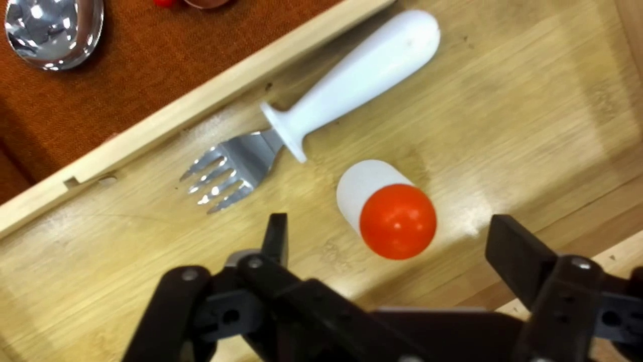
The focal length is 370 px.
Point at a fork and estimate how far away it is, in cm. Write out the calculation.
Position in the image: (398, 48)
Edge pixels: (190, 193), (439, 30)
Size in pixels = sqrt((439 - 190)^2 + (193 - 30)^2) = 298 px
Actual size ≈ 13.7 cm
Depth = focal length * actual size / size in pixels = 370 * 13.7 / 298 = 17.0 cm
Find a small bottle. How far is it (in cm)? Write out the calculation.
Position in the image: (387, 210)
Edge pixels: (360, 235), (412, 183)
Size in pixels = sqrt((412 - 360)^2 + (235 - 183)^2) = 74 px
Actual size ≈ 2.8 cm
Depth = focal length * actual size / size in pixels = 370 * 2.8 / 74 = 14.0 cm
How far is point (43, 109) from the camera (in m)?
0.294
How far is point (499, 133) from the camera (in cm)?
18.6
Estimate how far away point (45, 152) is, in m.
0.304
